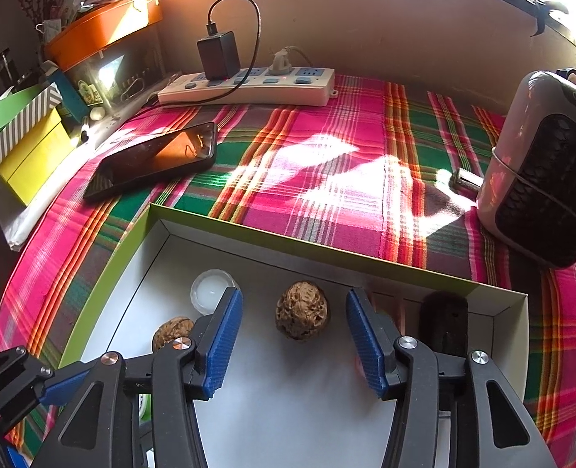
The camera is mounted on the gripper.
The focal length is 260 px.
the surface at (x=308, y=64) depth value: 0.341 metres.
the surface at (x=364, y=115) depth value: 0.256 metres.
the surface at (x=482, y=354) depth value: 0.063 metres.
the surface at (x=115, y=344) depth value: 0.131 metres.
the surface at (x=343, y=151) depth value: 0.218 metres.
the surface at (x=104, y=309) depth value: 0.127 metres.
